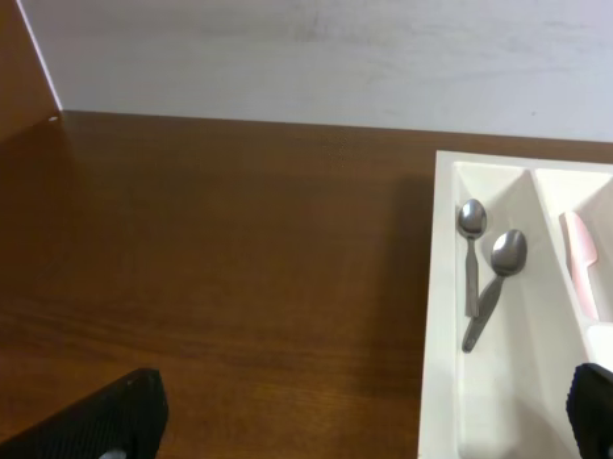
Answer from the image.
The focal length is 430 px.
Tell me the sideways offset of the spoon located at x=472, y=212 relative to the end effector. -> Right: 3.8 in
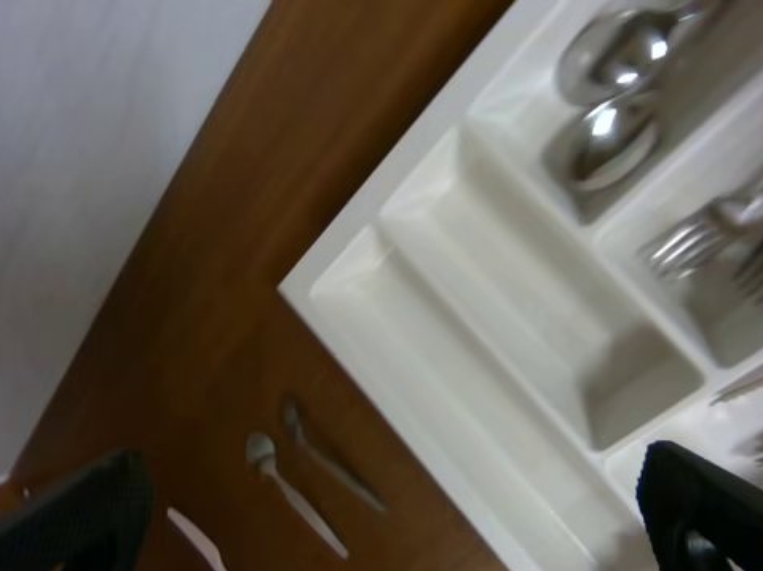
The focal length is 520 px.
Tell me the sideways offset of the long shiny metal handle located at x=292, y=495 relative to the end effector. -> Left: 3.8 in
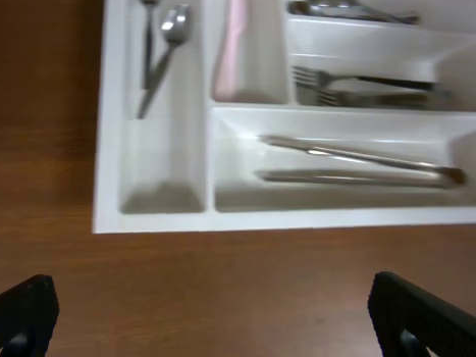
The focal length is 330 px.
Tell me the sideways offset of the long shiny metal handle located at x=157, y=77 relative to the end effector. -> Left: 2.5 in
